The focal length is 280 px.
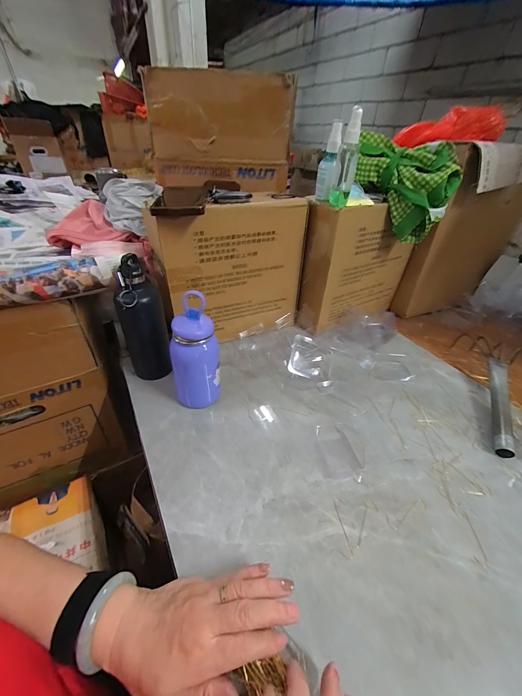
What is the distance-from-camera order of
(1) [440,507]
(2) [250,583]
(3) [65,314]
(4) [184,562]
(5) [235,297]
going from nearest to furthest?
(2) [250,583]
(4) [184,562]
(1) [440,507]
(3) [65,314]
(5) [235,297]

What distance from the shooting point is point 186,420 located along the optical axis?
44.9 centimetres

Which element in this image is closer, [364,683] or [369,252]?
[364,683]

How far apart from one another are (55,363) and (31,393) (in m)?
0.070

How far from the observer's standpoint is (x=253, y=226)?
1.654 ft

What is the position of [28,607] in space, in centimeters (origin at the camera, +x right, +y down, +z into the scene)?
(-20.6, 23.0, 24.8)

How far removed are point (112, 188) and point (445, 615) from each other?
31.50 inches

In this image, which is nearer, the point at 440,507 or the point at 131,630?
the point at 131,630

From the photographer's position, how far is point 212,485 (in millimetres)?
370

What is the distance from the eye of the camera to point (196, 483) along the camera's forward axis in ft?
1.217

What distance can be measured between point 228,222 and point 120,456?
0.635 meters

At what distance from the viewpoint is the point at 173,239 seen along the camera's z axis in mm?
457

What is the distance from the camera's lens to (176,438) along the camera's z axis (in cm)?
42.2

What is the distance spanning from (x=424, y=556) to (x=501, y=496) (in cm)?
15.8

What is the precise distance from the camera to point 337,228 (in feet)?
1.670

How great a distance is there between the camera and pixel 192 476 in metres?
0.377

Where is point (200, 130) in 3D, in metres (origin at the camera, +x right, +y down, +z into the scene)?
(-0.139, -0.496, 0.639)

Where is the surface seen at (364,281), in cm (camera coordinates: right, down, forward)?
(23.9, -15.3, 64.7)

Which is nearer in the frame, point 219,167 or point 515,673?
point 515,673

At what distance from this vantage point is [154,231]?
604mm

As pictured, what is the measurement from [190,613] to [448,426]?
17.75 inches

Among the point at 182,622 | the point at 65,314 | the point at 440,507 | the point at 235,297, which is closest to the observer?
the point at 182,622

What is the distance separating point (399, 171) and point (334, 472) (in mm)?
551
